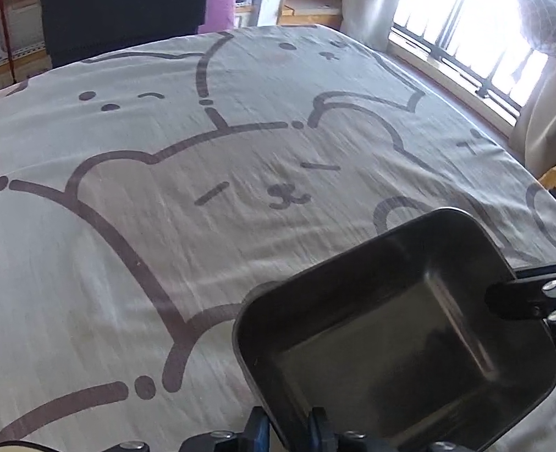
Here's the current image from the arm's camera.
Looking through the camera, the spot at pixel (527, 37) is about one hundred thirty-five centimetres away.
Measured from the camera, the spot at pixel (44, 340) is twenty-two centimetres away.
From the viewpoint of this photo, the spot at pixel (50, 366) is twenty-one centimetres away.
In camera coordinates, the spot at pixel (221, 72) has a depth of forty-seven centimetres.
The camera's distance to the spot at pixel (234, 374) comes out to twenty-three centimetres.
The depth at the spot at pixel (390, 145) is forty-two centimetres.
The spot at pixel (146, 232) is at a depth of twenty-nine centimetres.
